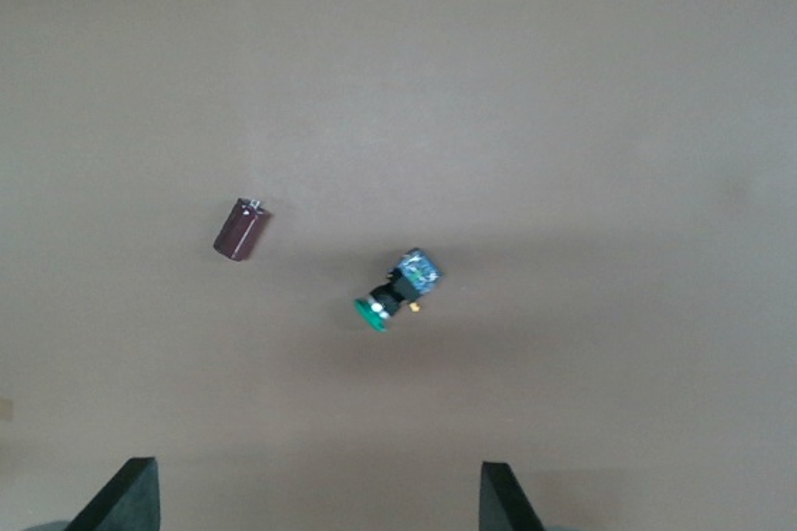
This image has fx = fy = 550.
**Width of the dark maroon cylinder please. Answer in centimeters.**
About 3.1cm.

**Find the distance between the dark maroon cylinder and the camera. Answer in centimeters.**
Maybe 48.7cm.

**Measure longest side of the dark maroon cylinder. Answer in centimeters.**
It comes to about 5.6cm.

